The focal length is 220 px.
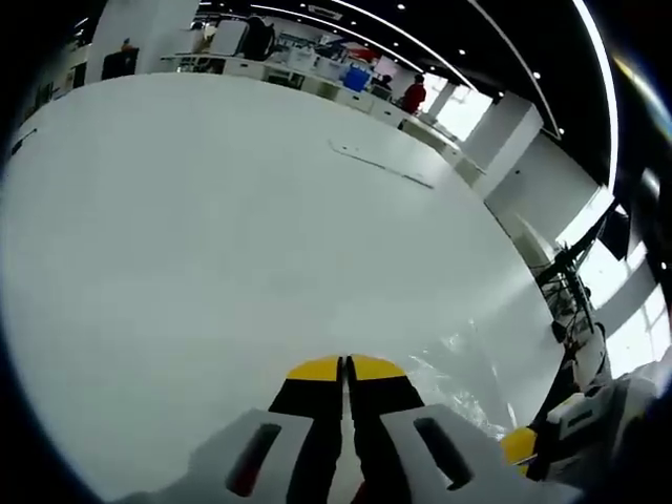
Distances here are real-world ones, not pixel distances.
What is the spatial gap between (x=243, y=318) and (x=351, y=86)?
2.58 m

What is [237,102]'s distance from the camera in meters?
0.42

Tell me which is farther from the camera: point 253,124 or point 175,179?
point 253,124

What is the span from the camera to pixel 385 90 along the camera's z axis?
335.8 cm

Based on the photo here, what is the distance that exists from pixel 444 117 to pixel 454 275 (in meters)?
6.21

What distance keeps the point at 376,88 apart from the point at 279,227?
4.49 metres

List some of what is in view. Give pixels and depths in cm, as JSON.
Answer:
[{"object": "white desk", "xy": [210, 231], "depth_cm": 18.1}]

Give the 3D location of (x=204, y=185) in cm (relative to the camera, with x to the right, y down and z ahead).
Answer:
(-15.7, -7.7, 21.1)

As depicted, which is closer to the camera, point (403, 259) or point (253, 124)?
point (403, 259)

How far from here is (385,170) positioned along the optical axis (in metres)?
0.47

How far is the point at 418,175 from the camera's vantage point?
57.3cm

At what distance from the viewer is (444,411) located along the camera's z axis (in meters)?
0.05

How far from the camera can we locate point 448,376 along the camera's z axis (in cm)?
19.0

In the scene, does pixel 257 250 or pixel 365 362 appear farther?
pixel 257 250

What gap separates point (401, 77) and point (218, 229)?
7.12 m

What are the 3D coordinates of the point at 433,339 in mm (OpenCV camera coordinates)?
(99, 94, 215)

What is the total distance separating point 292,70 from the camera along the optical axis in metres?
1.54

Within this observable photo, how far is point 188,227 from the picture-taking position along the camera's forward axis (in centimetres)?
17.2
